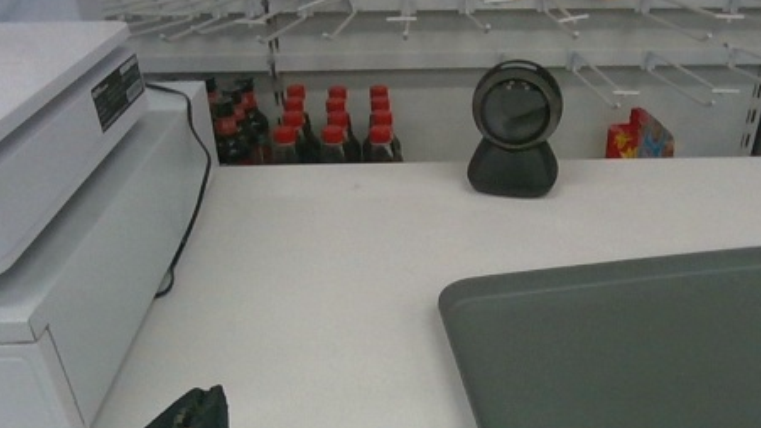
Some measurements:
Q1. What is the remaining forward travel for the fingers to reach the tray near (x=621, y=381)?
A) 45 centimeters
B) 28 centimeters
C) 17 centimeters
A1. B)

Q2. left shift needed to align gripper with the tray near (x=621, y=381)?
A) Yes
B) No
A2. B)

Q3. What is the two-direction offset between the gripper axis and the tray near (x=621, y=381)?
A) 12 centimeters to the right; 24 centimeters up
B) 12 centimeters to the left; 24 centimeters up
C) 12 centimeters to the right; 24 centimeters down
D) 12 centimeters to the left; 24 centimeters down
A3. C)

